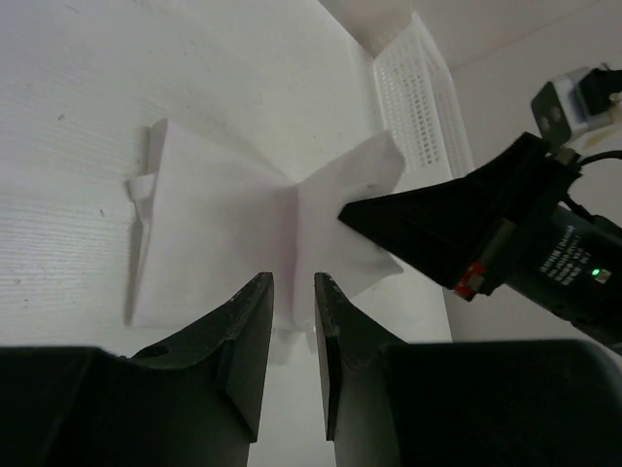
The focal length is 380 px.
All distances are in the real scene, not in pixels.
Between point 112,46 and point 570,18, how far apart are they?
0.85 meters

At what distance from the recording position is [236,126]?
1.227 feet

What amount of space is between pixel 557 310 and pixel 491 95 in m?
0.75

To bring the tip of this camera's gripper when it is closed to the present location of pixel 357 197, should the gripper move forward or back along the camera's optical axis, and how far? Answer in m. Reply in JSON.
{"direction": "forward", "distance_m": 0.111}

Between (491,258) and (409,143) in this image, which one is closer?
(491,258)

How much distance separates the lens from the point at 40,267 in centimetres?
21.1

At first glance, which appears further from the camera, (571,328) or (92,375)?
(571,328)

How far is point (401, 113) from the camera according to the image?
0.68 meters

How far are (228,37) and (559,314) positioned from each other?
15.24 inches

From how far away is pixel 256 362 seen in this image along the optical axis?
4.58 inches

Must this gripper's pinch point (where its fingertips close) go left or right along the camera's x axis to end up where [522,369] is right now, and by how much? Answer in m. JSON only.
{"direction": "right", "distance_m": 0.023}

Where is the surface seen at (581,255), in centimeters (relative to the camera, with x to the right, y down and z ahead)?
(14.9, 0.9, 20.1)

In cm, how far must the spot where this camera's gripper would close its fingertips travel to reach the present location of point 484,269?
12.0

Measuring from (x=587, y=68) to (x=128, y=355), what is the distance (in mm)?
327

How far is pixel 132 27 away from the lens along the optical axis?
300 millimetres

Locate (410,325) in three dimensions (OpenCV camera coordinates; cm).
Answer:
(17.1, 13.8, 60.5)

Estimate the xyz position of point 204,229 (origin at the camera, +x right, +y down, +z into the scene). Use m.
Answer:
(-0.081, -0.008, 0.311)

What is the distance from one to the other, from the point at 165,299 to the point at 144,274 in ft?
0.08

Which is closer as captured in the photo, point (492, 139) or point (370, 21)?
point (370, 21)

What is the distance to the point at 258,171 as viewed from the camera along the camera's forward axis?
38.5 cm

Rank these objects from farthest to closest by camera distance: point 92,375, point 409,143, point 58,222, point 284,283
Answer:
point 409,143
point 284,283
point 58,222
point 92,375

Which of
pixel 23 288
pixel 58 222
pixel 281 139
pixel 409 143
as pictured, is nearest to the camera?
pixel 23 288

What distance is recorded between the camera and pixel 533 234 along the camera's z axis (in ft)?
0.65

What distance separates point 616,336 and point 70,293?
308 mm

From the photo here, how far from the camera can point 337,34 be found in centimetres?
64.2

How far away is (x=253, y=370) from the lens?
11.1 centimetres

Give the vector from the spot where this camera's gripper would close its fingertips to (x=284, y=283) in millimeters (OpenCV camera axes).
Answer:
(-15, 28, 226)
